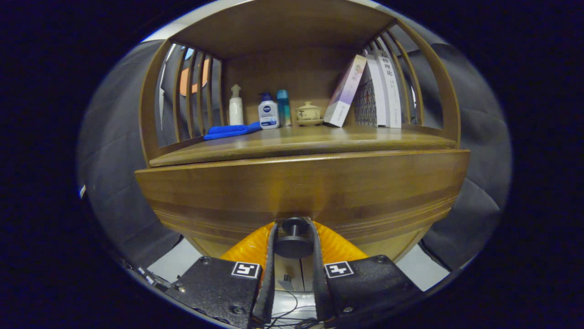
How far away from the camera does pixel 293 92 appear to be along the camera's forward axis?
429mm

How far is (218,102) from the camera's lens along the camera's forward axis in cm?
42.6

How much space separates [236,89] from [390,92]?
469 millimetres

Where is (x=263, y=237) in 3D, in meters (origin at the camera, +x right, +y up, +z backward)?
(-0.028, -0.069, -0.108)

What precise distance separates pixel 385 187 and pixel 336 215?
61mm

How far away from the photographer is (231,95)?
17.16 inches

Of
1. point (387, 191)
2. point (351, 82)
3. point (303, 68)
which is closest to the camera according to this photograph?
point (387, 191)

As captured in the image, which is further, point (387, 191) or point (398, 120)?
point (398, 120)

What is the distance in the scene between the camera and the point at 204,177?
5.18 inches

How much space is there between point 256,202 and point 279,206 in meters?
0.02

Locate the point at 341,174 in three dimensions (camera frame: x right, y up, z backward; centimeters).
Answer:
(3.9, -0.8, -12.3)

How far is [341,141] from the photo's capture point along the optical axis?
0.13 m

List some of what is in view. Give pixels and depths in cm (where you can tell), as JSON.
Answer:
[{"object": "small dark round drawer knob", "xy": [294, 238]}, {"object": "saucer", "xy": [310, 122], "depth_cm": 39.0}]

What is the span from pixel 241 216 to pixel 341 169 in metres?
0.12

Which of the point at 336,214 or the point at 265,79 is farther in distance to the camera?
the point at 265,79

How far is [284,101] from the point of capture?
41.2 cm

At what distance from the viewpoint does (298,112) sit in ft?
1.26

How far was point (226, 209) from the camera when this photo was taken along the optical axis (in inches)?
5.74
